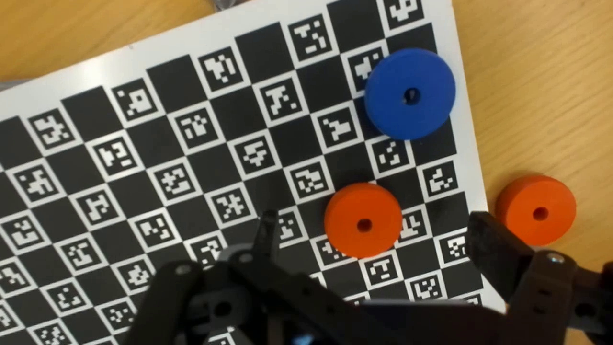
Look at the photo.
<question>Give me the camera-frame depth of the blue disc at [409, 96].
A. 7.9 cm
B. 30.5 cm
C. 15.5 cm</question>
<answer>C. 15.5 cm</answer>
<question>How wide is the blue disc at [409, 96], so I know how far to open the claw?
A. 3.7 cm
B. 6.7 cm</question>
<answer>A. 3.7 cm</answer>
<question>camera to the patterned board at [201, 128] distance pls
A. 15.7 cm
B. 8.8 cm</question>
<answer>A. 15.7 cm</answer>
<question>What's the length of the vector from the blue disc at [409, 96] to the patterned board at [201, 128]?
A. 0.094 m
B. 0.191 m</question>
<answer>A. 0.094 m</answer>
